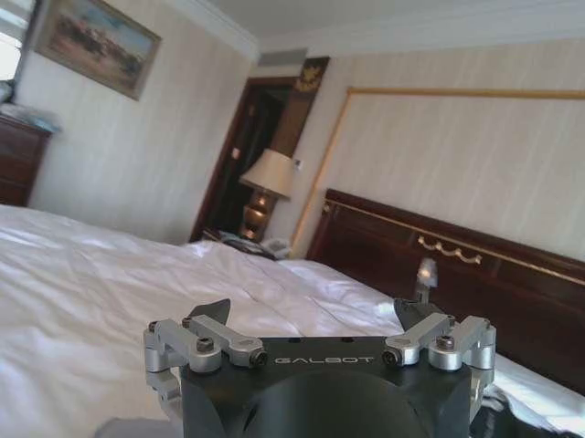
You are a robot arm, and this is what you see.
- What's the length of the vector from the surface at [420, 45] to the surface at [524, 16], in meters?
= 0.62
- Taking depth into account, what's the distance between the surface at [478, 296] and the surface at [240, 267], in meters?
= 1.21
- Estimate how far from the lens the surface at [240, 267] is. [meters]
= 1.62
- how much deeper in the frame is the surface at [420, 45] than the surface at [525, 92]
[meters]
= 0.54
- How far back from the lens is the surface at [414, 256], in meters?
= 2.11
